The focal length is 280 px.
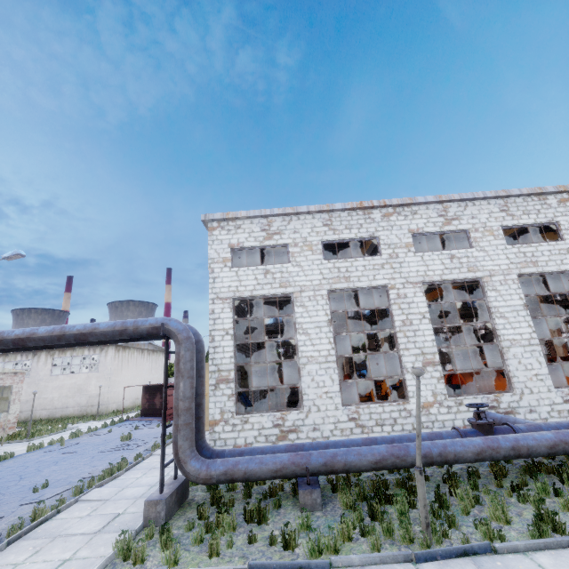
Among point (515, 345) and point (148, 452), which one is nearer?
point (515, 345)

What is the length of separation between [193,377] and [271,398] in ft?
74.6

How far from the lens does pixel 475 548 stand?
5.23 metres

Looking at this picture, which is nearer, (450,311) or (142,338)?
(142,338)

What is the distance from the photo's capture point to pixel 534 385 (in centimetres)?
1207

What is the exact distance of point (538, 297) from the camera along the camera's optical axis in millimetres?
31562

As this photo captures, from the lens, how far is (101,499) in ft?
29.6

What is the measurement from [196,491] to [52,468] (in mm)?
9053

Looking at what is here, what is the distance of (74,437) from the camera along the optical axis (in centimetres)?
2016

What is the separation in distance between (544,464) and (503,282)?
7854 millimetres

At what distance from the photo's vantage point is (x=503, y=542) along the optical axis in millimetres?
5230

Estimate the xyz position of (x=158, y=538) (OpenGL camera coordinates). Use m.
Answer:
(-2.92, -5.89, -6.60)

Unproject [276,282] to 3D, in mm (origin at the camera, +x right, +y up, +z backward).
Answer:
(-361, 106, -13586)

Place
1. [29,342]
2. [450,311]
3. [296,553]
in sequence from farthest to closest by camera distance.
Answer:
[450,311]
[29,342]
[296,553]

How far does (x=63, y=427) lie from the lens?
25000mm

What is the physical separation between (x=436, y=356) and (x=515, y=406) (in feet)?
11.8

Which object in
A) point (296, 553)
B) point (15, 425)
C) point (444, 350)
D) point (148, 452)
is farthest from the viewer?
point (444, 350)

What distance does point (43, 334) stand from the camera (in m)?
8.60

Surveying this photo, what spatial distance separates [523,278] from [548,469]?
9.39 meters

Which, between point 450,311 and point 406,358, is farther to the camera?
point 450,311

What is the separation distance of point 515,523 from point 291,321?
25.7 metres

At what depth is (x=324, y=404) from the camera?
39.4ft

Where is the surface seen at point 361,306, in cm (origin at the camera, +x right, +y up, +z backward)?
(858, -243, -3173)
